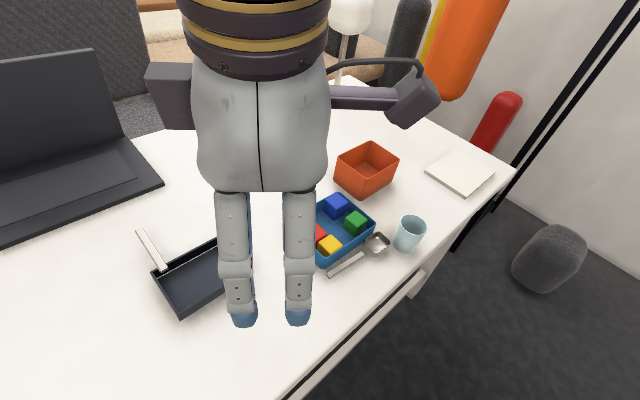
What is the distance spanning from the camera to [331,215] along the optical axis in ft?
2.26

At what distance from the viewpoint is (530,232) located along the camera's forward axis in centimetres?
187.1

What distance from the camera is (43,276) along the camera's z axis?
0.53 metres

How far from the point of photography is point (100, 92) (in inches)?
27.41

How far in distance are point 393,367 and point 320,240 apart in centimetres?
89.3

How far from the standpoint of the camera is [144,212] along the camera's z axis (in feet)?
2.14

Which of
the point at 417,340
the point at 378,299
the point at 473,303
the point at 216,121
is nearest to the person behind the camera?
the point at 216,121

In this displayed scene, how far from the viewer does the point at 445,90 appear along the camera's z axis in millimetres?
1380

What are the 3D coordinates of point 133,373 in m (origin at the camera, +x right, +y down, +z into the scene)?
(-0.264, 0.246, 0.453)

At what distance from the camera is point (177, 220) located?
25.61 inches

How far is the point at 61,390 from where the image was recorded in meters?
0.43

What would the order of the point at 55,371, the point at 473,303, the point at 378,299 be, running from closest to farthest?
the point at 55,371 < the point at 378,299 < the point at 473,303

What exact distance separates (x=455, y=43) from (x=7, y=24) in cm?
156.3

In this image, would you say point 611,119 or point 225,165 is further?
point 611,119

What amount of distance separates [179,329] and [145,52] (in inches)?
50.94

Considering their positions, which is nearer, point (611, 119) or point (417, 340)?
point (417, 340)

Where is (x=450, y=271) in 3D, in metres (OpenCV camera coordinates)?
(0.652, 0.357, 1.596)

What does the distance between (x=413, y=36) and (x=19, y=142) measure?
5.545ft

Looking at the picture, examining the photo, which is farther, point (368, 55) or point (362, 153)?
point (368, 55)

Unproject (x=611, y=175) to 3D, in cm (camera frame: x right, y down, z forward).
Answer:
(148.0, -12.4, 162.2)

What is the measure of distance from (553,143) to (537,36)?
22.18 inches

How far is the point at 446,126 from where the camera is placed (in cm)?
216.2

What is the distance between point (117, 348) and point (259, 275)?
0.23 meters
